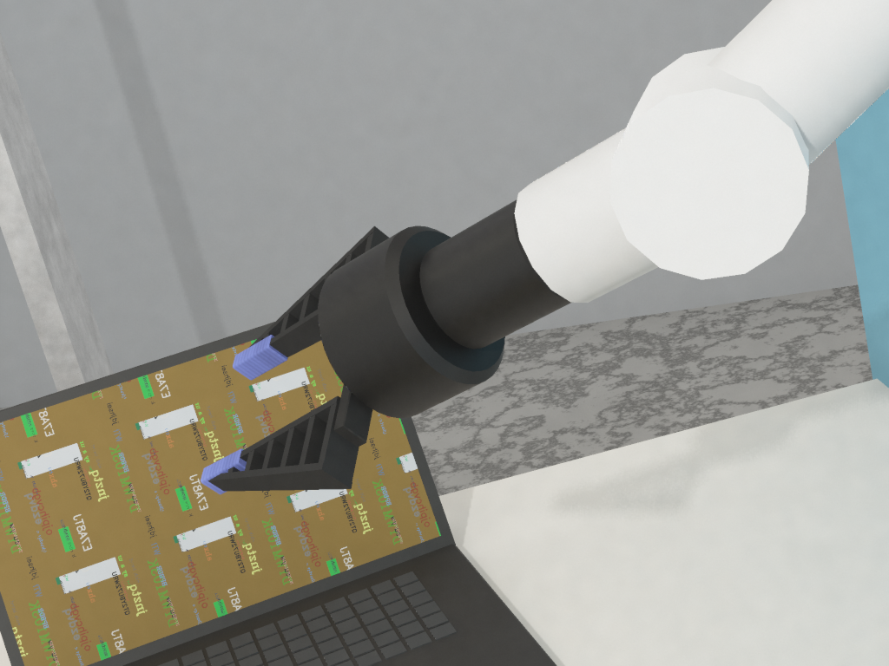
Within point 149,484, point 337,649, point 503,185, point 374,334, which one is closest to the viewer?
point 374,334

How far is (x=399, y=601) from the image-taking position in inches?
43.80

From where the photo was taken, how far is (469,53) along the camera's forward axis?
3635 millimetres

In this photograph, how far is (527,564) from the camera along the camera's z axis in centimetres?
114.6

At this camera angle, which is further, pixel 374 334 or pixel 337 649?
pixel 337 649

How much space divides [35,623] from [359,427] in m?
0.624

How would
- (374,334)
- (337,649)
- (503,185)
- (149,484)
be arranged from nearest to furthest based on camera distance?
(374,334) < (337,649) < (149,484) < (503,185)

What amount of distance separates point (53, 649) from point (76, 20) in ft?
9.821

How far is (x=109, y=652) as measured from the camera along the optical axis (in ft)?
3.680

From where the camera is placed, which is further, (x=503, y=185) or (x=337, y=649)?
(x=503, y=185)

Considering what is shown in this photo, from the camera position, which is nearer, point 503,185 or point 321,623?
point 321,623

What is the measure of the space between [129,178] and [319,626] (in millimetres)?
3030

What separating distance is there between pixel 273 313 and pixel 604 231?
11.642 ft

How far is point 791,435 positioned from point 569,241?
2.558 ft

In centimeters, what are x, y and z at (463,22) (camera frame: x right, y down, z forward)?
(4.6, -75.7, 361.0)

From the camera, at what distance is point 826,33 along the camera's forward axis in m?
0.479

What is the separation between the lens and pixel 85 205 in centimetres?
403.3

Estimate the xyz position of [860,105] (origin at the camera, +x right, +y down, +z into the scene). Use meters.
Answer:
(0.138, -0.076, 0.492)

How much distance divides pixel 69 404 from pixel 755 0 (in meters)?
2.640

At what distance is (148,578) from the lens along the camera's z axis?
1.134 metres

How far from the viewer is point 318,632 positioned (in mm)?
1097

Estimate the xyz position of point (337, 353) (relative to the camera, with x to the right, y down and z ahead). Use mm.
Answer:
(-42, 8, 578)

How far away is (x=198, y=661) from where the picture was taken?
1.099 meters
